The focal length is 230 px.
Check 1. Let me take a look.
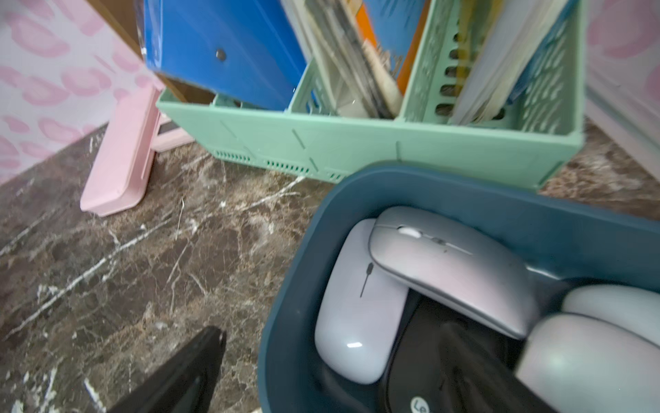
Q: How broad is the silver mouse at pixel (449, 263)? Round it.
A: 0.05 meters
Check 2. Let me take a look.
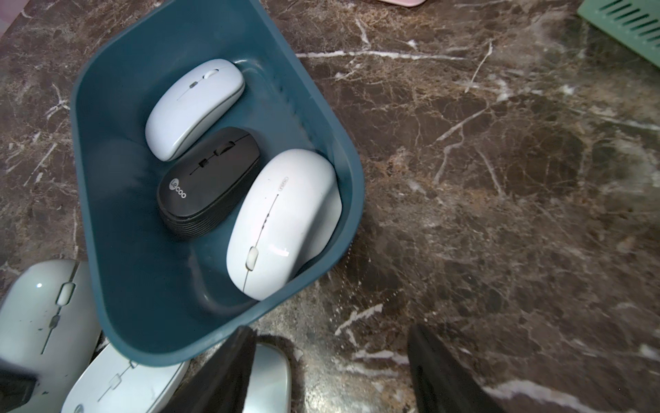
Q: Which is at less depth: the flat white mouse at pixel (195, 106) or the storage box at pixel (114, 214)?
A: the storage box
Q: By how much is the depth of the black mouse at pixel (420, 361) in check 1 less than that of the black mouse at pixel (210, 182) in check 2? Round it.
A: 0.03 meters
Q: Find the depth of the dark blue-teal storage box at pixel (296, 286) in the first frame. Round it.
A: 0.16 meters
